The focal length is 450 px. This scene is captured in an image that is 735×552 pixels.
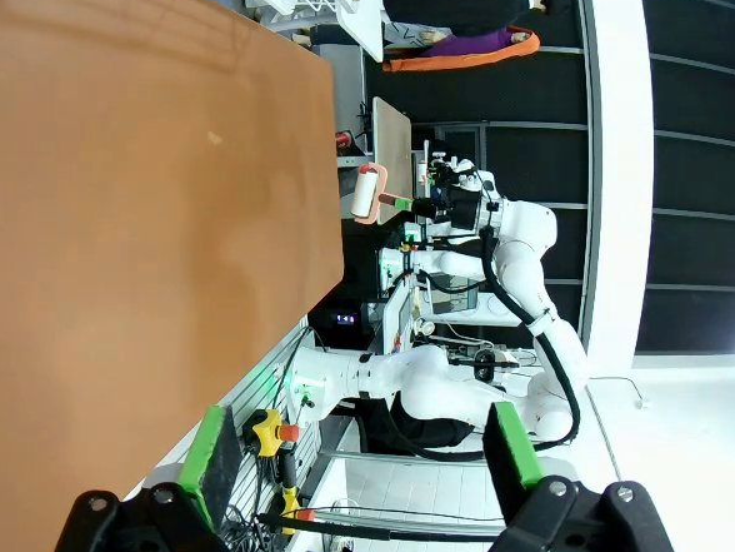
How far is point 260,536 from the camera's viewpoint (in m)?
0.84

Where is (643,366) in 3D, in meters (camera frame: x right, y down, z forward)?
(2.303, 0.733, 3.247)

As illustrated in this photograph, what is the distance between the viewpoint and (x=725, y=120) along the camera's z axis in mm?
2534

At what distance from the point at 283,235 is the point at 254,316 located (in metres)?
0.19

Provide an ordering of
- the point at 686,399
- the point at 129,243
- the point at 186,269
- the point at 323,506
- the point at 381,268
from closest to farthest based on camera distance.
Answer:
the point at 129,243, the point at 186,269, the point at 323,506, the point at 381,268, the point at 686,399

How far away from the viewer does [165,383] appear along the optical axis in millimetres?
499

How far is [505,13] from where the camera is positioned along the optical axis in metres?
1.50

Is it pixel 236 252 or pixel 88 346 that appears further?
pixel 236 252

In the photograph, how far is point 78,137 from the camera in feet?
1.19

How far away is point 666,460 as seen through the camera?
231.1 centimetres

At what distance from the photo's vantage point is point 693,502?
6.421ft

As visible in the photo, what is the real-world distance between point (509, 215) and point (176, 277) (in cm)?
69.3

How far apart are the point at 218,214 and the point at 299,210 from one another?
0.32 m

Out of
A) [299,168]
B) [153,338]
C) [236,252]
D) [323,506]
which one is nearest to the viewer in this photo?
[153,338]

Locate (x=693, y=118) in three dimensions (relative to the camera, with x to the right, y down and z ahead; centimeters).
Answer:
(241.4, -118.0, 260.1)

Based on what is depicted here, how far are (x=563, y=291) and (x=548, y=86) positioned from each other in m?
1.54

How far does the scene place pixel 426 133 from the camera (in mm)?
3109

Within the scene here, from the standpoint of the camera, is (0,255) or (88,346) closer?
(0,255)

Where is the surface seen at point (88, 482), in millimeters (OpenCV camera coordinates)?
(-277, 203, 356)

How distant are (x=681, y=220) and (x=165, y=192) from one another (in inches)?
139.61

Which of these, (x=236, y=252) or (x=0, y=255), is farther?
(x=236, y=252)

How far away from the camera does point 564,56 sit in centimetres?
275.1

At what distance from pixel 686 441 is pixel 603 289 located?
50.87 inches
